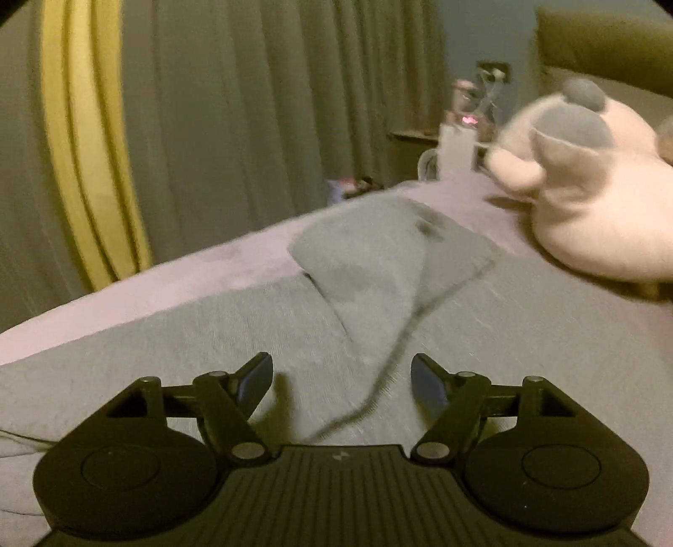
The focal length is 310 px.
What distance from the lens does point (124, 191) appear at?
3.063ft

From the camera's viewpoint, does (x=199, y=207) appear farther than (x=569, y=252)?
Yes

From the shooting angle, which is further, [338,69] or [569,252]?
[338,69]

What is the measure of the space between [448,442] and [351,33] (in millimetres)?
1484

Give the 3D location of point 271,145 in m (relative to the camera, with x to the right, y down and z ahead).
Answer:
(-0.253, -0.566, 1.133)

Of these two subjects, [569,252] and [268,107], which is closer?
[569,252]

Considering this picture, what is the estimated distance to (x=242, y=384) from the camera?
0.323 ft

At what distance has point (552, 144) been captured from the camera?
8.65 inches

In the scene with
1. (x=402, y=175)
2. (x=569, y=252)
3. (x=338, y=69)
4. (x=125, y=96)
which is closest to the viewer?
(x=569, y=252)

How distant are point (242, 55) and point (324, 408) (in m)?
1.261

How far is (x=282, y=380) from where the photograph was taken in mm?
167

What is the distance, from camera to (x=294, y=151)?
3.873 ft

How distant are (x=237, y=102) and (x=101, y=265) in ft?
2.591

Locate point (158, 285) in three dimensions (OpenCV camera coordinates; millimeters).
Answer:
(-234, -8, 370)

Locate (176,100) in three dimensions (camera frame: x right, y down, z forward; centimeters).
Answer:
(-58.1, -69.1, 89.5)

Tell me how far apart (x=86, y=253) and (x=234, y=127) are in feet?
2.379

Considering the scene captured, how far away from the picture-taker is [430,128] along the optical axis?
1.309 metres

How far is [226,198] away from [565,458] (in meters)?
1.255

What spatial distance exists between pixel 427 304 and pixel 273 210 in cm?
112.8

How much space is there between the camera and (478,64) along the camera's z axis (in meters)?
1.130

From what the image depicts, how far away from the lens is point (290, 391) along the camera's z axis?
16.1 cm

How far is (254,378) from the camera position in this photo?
11.0cm

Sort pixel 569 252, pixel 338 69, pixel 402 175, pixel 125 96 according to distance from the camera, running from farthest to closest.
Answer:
pixel 402 175 > pixel 338 69 > pixel 125 96 > pixel 569 252
